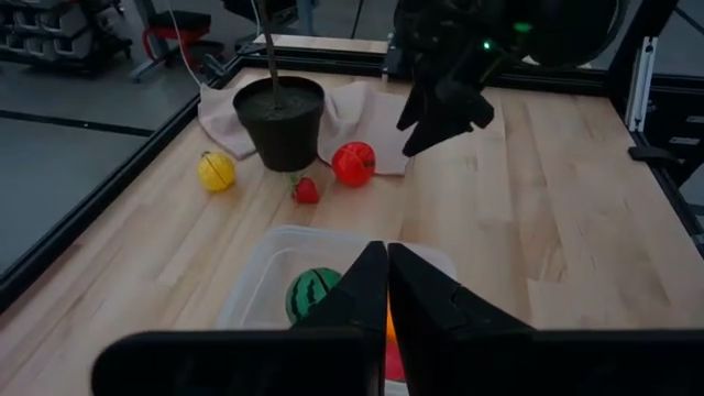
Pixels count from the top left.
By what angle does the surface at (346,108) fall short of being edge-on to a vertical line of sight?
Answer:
87°
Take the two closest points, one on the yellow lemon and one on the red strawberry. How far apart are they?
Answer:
90 millimeters
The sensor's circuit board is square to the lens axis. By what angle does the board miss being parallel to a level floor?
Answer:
45°
